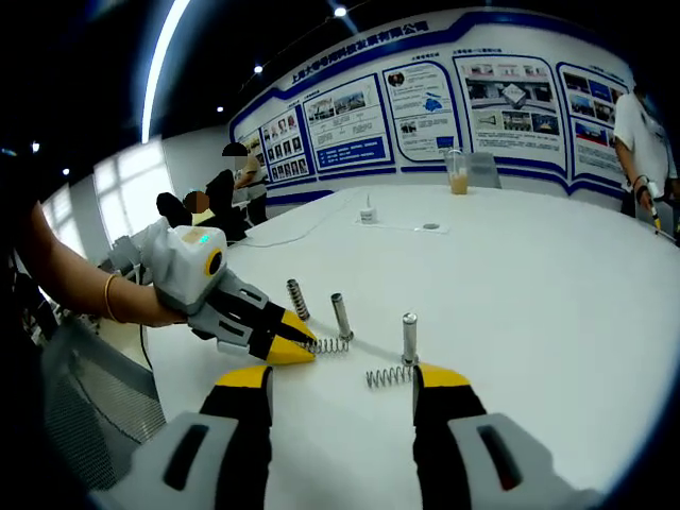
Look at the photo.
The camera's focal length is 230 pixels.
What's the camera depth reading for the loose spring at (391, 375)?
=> ~18.5 cm
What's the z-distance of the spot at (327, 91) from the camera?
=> ~215.7 cm
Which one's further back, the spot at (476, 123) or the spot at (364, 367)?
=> The spot at (476, 123)
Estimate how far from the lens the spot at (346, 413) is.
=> ~15.9 cm
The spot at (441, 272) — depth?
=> ~32.1 cm
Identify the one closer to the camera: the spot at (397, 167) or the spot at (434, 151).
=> The spot at (434, 151)
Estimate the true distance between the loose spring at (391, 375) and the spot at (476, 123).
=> ~216.2 cm
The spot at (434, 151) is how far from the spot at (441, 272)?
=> ~202.6 cm
